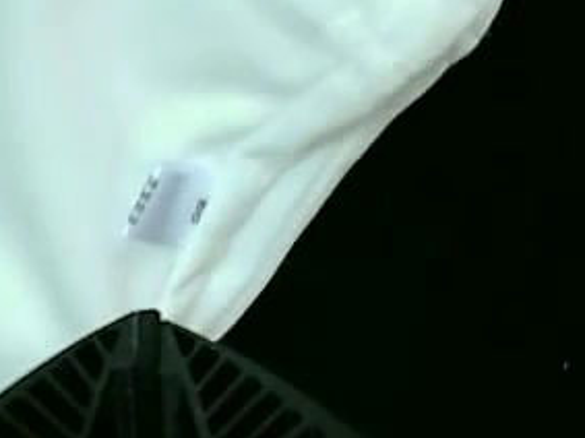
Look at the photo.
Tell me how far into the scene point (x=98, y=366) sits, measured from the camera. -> 0.12 metres.
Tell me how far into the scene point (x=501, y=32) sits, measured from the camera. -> 0.19 metres.
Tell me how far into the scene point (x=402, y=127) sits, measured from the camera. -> 0.19 metres.
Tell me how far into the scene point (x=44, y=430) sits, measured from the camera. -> 0.11 metres.
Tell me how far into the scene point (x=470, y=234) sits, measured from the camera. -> 0.20 metres.
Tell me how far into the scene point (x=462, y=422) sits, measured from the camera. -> 0.21 metres.
